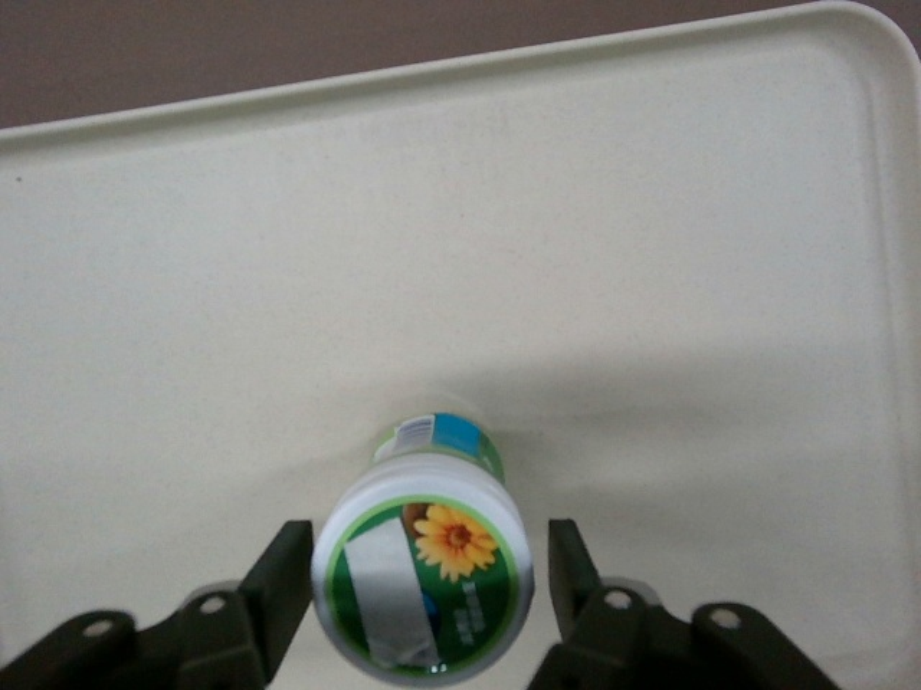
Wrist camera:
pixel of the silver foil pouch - Can't see any silver foil pouch
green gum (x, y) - column 428, row 575
